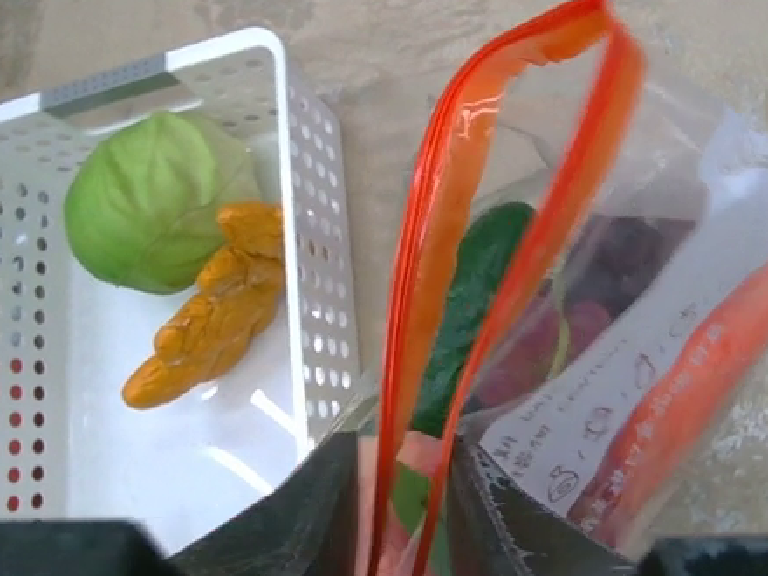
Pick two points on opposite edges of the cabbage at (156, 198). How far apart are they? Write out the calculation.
Physical span ≈ 9.3 cm
Endpoints: (96, 275), (215, 124)
Span in the image = √((215 - 96)² + (275 - 124)²) = 192 px
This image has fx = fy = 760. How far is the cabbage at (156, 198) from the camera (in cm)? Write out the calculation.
Depth = focal length · physical span / span in the image = 760 · 9.3 / 192 = 36.8 cm
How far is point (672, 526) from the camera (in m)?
0.33
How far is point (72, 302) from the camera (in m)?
0.47
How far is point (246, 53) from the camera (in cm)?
35.9
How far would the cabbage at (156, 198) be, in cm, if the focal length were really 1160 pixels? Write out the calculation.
Depth = focal length · physical span / span in the image = 1160 · 9.3 / 192 = 56.2 cm
